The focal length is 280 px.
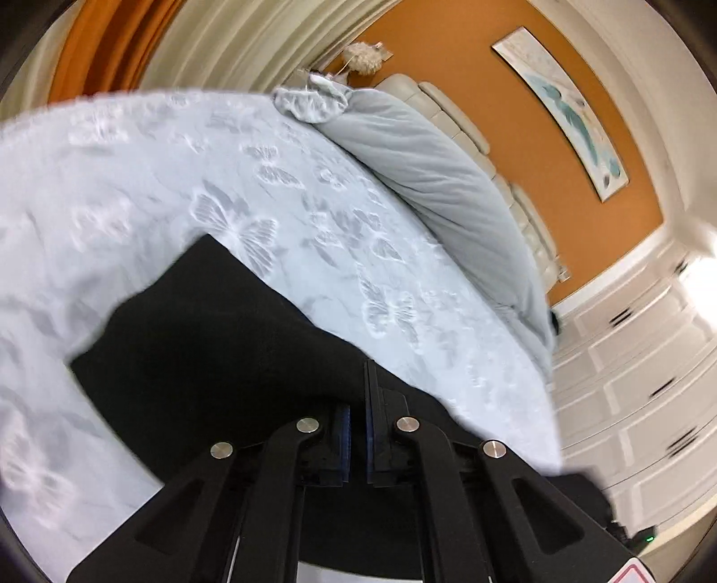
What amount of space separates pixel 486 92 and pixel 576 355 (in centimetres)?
202.2

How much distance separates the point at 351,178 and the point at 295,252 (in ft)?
1.212

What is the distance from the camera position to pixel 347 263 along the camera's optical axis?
0.410m

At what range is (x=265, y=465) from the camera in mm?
56

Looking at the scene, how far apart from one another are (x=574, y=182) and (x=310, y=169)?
2.012 meters

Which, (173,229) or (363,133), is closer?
(173,229)

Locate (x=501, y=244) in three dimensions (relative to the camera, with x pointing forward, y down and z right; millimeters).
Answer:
(804, -185, 457)

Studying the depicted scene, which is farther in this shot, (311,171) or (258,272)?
(311,171)

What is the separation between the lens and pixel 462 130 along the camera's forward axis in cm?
138.1

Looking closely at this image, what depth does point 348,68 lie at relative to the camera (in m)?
1.380

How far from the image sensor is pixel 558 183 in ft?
4.876

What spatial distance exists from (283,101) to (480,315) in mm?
822

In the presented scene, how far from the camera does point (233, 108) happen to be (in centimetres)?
41.9

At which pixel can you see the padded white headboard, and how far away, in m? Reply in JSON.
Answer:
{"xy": [470, 135], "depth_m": 1.390}

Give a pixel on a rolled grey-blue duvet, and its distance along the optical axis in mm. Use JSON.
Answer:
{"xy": [438, 179], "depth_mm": 723}

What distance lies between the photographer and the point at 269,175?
38.7cm

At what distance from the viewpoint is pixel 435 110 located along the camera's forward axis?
4.343ft

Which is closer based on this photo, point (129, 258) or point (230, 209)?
point (129, 258)

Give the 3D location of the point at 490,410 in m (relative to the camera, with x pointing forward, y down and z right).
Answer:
(0.509, 0.231, 0.277)
